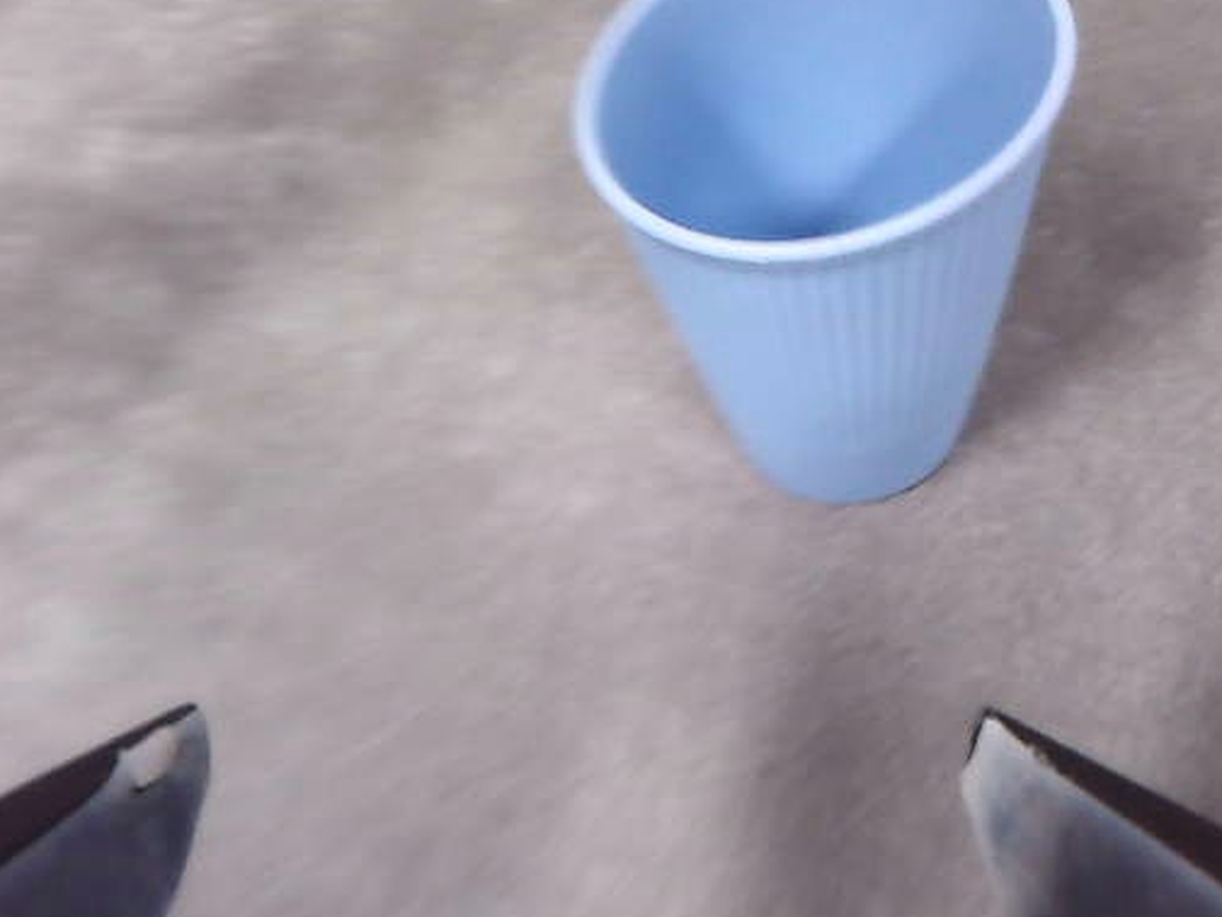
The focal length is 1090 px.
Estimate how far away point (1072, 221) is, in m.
0.29
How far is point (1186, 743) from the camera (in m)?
0.22
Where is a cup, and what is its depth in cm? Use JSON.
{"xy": [840, 263], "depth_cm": 17.2}
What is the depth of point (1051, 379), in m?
0.27
